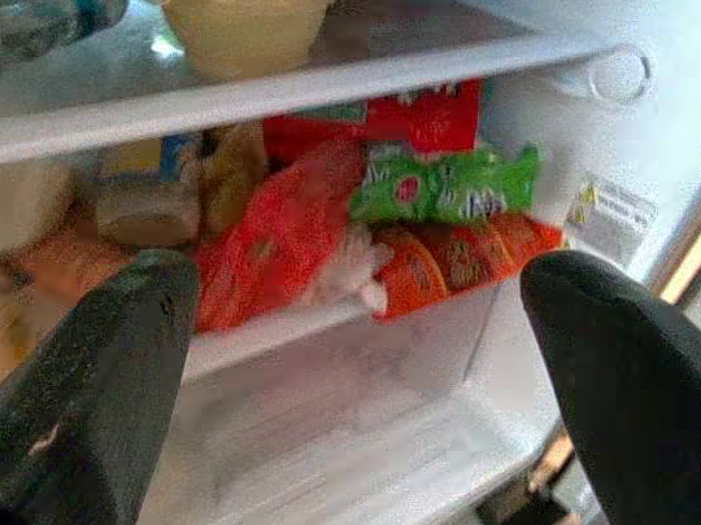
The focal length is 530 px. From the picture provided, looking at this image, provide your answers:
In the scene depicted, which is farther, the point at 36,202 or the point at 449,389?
the point at 449,389

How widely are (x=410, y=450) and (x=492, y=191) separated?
352mm

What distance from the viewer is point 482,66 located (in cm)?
36.8

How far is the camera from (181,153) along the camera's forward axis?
0.402m

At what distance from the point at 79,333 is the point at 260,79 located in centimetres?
27.9

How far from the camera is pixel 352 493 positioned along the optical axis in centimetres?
59.5

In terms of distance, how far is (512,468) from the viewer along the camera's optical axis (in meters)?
0.627

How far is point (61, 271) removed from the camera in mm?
377

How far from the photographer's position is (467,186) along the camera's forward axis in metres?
0.433

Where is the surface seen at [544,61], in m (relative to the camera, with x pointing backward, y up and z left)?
(-0.385, 0.146, -0.140)

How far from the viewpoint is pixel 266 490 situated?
22.80 inches

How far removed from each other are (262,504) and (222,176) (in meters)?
0.360

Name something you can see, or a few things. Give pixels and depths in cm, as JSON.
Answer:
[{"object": "snack shelf", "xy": [301, 322], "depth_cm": 43.2}]

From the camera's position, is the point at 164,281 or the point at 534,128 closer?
the point at 164,281

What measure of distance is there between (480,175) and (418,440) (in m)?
0.363

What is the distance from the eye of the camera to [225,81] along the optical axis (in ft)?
1.036

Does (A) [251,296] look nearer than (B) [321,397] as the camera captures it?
Yes

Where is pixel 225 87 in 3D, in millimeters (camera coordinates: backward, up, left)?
(-308, 103, 74)
